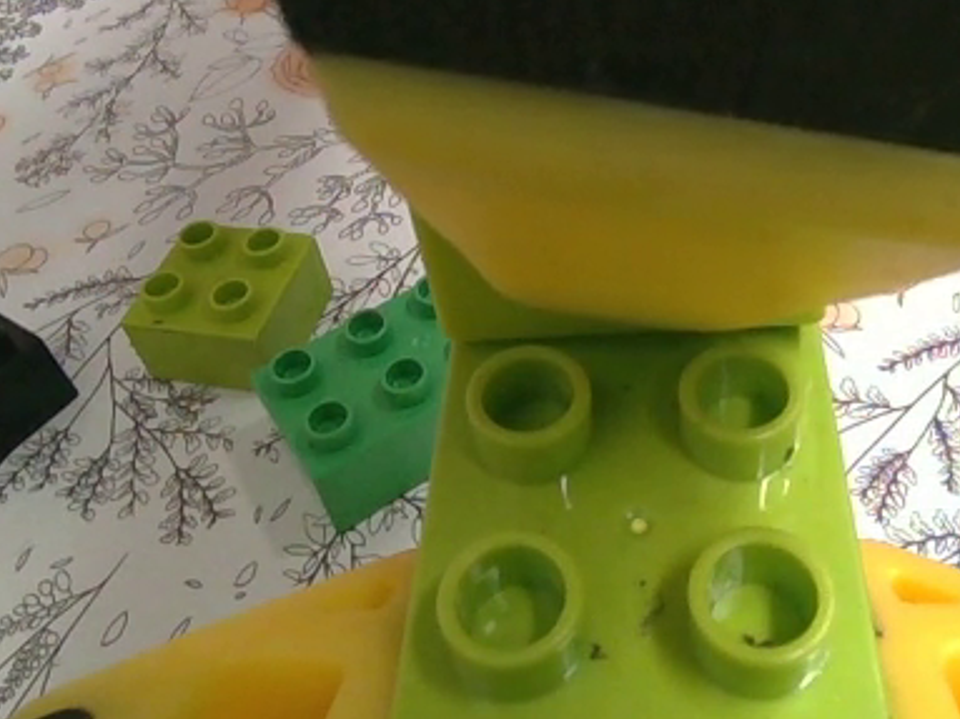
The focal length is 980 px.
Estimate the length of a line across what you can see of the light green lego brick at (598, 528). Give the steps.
Physical size ≈ 3.1 cm
Opposite edges: (424, 528), (855, 528)
Apparent size = 855 - 424 = 431 px
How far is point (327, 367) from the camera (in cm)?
19.3
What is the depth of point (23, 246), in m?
0.251
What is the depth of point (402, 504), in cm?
19.2
